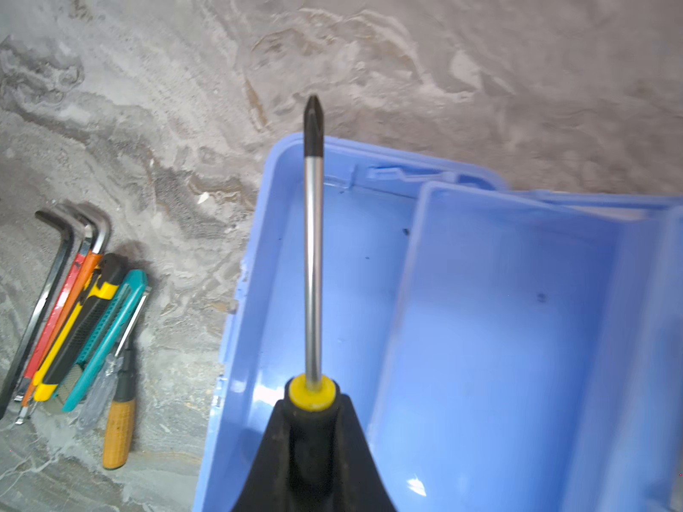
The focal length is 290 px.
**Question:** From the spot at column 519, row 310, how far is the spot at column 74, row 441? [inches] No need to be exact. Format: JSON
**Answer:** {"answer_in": 16}

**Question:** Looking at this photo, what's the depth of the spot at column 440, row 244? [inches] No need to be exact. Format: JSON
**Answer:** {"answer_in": 7}

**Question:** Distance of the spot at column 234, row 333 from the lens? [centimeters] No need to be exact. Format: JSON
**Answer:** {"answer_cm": 18}

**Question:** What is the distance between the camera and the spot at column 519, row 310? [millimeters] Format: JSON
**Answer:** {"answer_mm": 181}

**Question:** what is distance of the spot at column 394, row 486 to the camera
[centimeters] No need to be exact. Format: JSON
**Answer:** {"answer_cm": 18}

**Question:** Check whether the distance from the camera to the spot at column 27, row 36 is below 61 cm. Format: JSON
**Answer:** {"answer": true}

